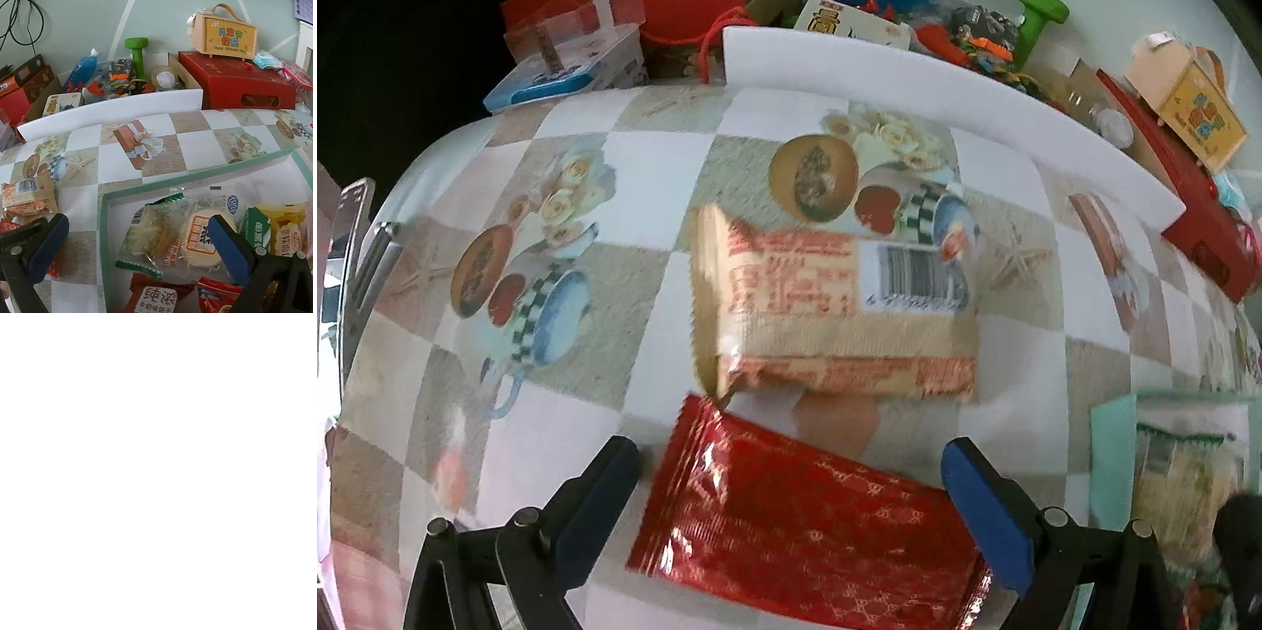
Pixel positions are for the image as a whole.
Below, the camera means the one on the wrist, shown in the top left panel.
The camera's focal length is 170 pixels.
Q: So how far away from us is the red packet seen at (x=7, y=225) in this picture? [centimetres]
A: 14.8 cm.
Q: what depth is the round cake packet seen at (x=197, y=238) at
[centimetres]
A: 12.1 cm.
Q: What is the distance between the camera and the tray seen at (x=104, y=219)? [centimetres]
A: 16.6 cm.
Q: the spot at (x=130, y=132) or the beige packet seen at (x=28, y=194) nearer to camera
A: The beige packet seen at (x=28, y=194).
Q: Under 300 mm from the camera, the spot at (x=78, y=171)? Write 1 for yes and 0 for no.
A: 1
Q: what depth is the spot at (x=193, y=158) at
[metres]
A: 0.238 m.
